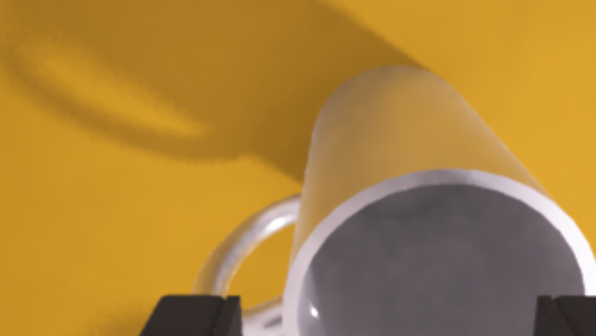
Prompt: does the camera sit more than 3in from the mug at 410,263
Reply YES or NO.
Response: YES

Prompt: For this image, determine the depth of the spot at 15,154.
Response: 23.3cm

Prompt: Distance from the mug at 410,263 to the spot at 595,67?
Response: 10.2cm

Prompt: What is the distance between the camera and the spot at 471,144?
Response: 12.0cm

